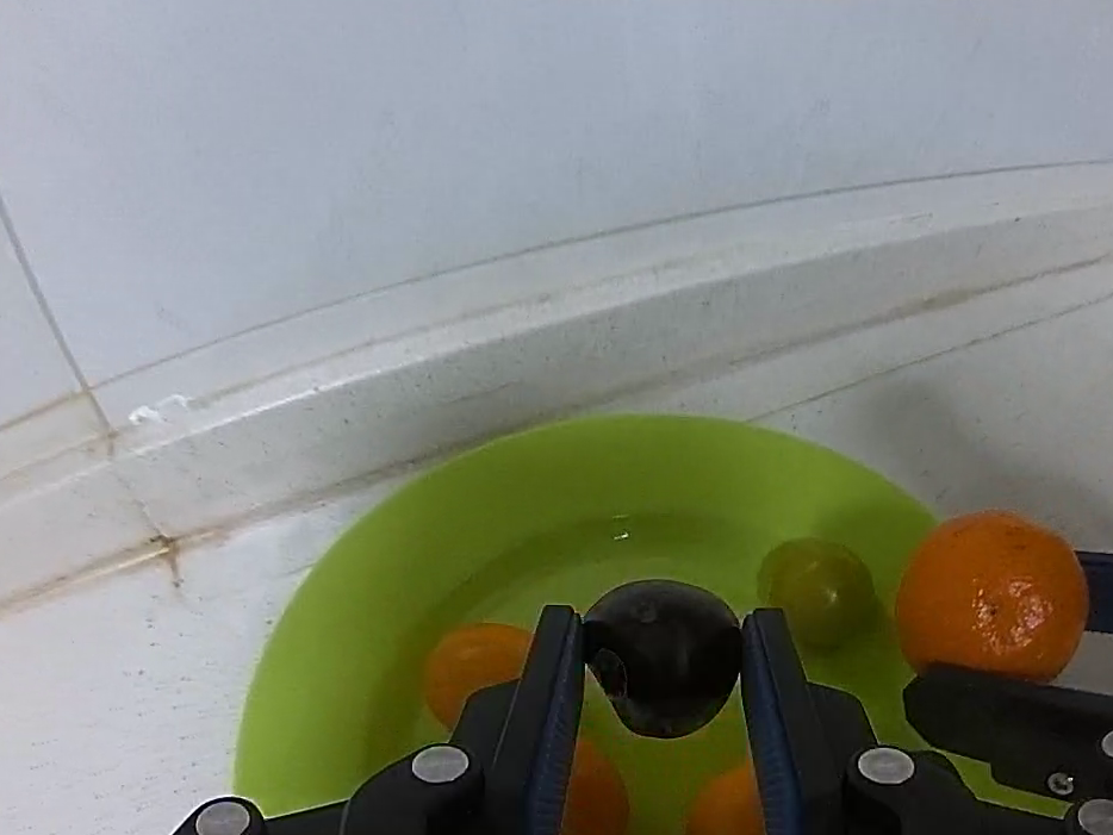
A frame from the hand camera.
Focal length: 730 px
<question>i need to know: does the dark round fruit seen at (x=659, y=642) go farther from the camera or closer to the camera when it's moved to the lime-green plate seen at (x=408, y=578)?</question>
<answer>Farther</answer>
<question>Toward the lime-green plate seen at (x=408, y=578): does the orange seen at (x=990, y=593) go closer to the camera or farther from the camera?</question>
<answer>Farther</answer>
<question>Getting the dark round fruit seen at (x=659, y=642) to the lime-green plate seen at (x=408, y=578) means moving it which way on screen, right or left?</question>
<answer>Left</answer>
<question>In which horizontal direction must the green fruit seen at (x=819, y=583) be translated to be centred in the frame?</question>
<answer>Left</answer>
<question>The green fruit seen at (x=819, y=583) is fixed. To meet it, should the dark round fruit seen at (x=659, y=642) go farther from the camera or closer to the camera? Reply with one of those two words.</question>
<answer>Farther</answer>
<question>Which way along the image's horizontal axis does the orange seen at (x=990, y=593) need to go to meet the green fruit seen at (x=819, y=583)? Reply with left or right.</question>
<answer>Left</answer>
